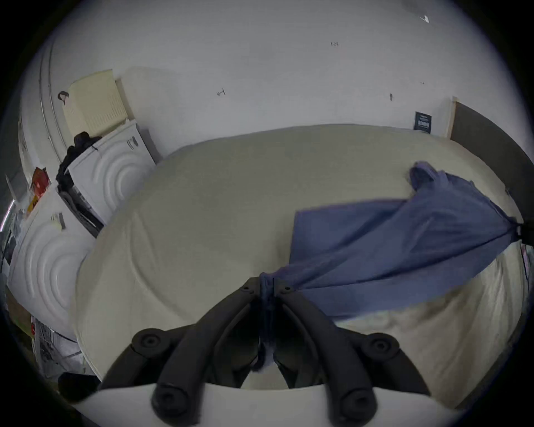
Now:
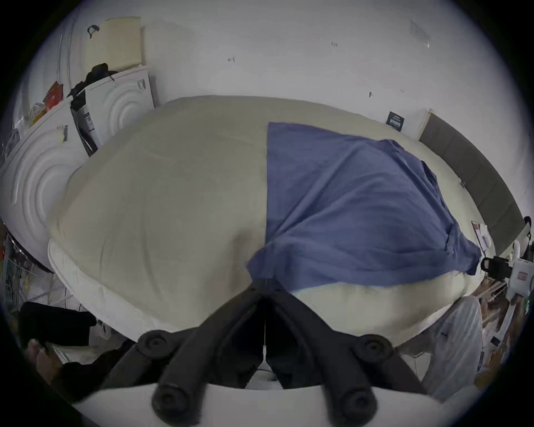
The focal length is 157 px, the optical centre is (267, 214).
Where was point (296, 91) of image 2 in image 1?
[307, 113]
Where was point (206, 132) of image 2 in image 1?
[197, 231]
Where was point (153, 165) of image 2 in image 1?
[144, 297]
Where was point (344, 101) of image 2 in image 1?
[364, 113]
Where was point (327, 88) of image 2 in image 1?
[342, 101]
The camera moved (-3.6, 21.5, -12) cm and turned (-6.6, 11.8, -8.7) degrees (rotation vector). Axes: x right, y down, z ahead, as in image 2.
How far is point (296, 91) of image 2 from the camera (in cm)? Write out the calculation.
Match in image 1: (307, 113)
Lens distortion: too large to triangulate
Estimated depth ≈ 84.4 cm
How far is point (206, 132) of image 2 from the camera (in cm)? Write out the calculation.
Match in image 1: (197, 231)
Lens distortion: too large to triangulate
Estimated depth ≈ 40.1 cm
